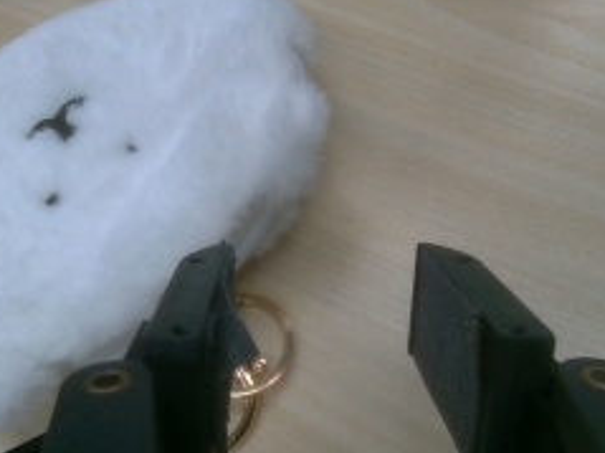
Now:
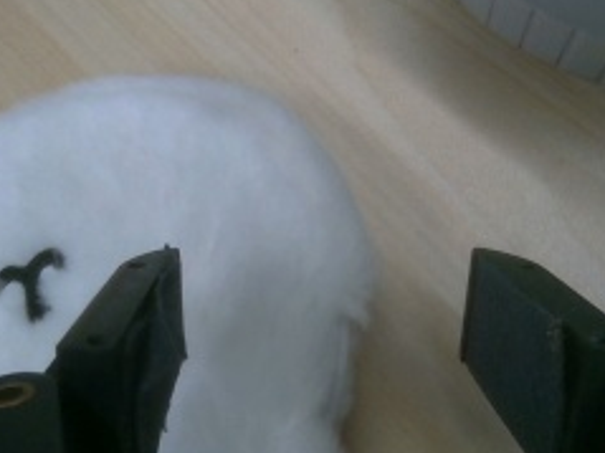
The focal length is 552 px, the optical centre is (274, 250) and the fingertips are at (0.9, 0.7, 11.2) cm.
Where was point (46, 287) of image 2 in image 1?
[73, 114]
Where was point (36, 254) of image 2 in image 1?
[62, 105]
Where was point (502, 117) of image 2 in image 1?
out of view
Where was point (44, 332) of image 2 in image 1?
[78, 145]
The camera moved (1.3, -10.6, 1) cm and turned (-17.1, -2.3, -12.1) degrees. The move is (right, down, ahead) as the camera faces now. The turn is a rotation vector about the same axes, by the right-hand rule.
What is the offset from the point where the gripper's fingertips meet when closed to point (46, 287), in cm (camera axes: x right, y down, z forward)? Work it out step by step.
Match in image 1: (73, 114)
Lens distortion: small
With the camera's turn undone = (73, 114) rotated by (17.1, 2.3, 12.1) degrees = (127, -121)
Disparity in y = -121 - 287 = -408 px
Pixels from centre = -121 - 250 = -371 px
Depth = (focal length · move down - pixels from centre · move ahead) / disparity = (552 · (-10.6) - (-371) · 1) / (-408) = (-5851.2 - (-371)) / (-408) = -5480.2 / (-408) = 13.4 cm
Right of the camera = (x - centre x) · depth / focal length = (46 - 274) · 13.4 / 552 = -5.5 cm
Down from the camera = (y - centre y) · depth / focal length = (287 - 250) · 13.4 / 552 = 0.9 cm
From the fingertips = (right, down, depth) - fingertips = (-5.5, 0.9, 13.4) - (0.9, 0.7, 11.2) = (-6.4, 0.2, 2.2) cm
Would the fingertips close on that exact spot? no
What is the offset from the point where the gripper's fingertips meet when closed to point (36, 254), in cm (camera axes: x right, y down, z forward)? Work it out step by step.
Match in image 1: (62, 105)
Lens distortion: small
With the camera's turn undone = (62, 105) rotated by (17.1, 2.3, 12.1) degrees = (116, -135)
Disparity in y = -135 - 254 = -389 px
Pixels from centre = -135 - 250 = -385 px
Depth = (focal length · move down - pixels from centre · move ahead) / disparity = (552 · (-10.6) - (-385) · 1) / (-389) = (-5851.2 - (-385)) / (-389) = -5466.2 / (-389) = 14.1 cm
Right of the camera = (x - centre x) · depth / focal length = (36 - 274) · 14.1 / 552 = -6.1 cm
Down from the camera = (y - centre y) · depth / focal length = (254 - 250) · 14.1 / 552 = 0.1 cm
From the fingertips = (right, down, depth) - fingertips = (-6.1, 0.1, 14.1) - (0.9, 0.7, 11.2) = (-7.0, -0.6, 2.9) cm
Would the fingertips close on that exact spot? no
